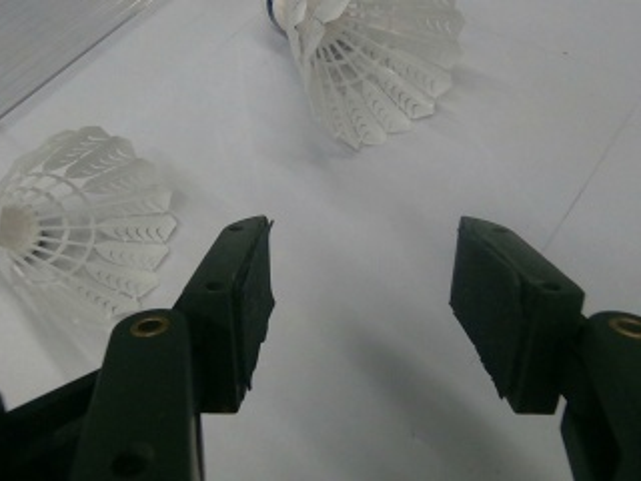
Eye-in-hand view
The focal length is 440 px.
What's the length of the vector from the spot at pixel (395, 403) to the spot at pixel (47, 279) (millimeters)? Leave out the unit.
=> 141
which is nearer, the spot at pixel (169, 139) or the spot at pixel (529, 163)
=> spot at pixel (529, 163)
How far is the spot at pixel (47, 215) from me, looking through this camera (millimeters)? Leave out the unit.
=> 178
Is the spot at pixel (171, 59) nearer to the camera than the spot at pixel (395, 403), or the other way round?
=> spot at pixel (395, 403)
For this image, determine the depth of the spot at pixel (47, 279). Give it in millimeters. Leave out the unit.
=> 172
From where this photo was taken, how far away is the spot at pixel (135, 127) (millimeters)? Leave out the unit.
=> 206
